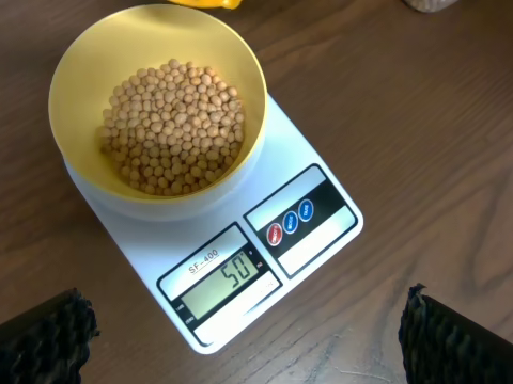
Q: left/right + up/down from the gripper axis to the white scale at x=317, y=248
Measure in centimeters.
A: 4.8 cm to the right, then 7.2 cm down
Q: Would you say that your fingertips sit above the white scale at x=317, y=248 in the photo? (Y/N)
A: N
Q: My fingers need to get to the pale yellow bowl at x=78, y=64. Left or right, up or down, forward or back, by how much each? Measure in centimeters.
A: 9.6 cm to the left, then 5.2 cm up, then 13.5 cm forward
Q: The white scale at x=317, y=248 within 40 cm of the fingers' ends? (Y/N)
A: Y
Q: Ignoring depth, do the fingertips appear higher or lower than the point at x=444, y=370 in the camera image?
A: higher
